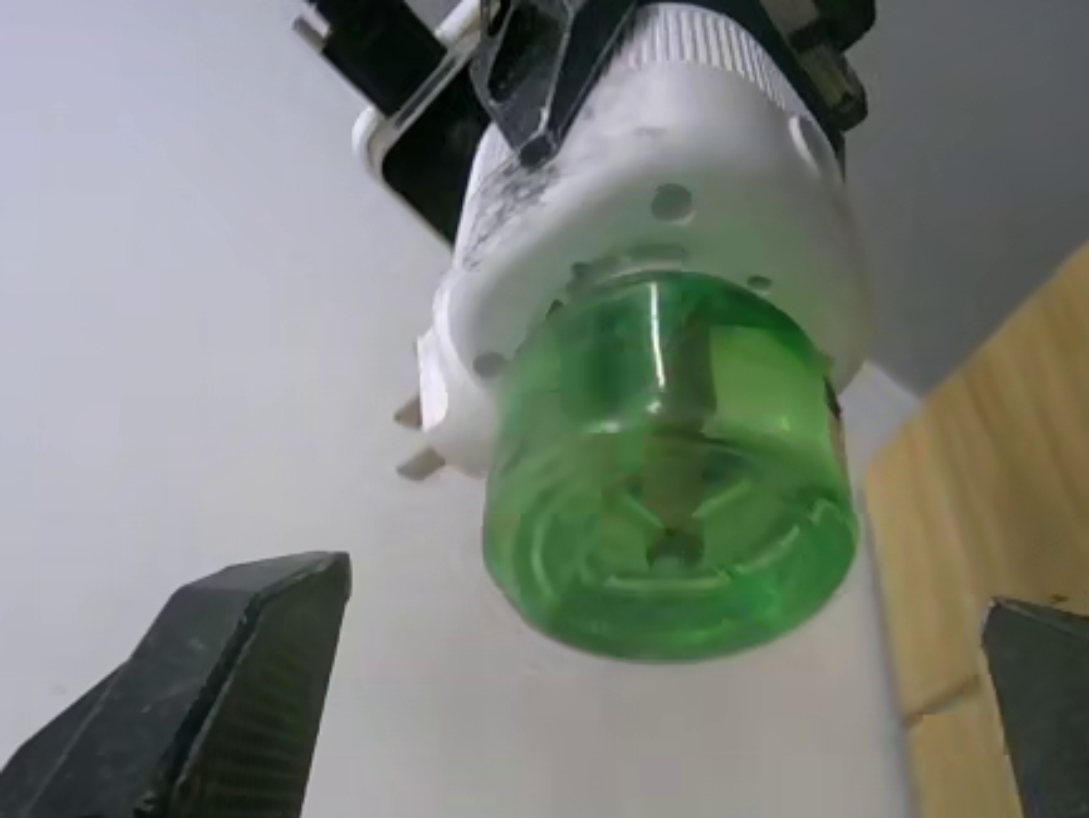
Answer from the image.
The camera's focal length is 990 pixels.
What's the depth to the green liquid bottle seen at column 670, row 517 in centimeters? 11.5cm.
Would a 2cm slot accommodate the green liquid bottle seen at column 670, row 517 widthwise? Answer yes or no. No.
